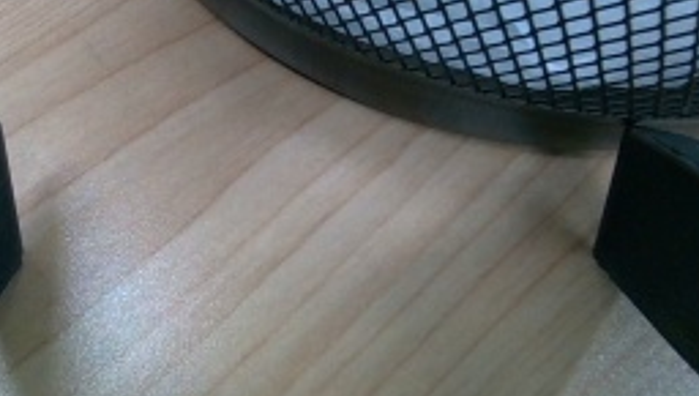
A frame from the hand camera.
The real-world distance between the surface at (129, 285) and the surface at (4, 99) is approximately 4.8 centimeters.
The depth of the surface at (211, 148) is 11.8 centimeters.
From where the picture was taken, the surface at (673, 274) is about 8.8 centimeters away.
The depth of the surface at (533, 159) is 12.8 centimeters.
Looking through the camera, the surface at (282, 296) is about 11.1 centimeters away.
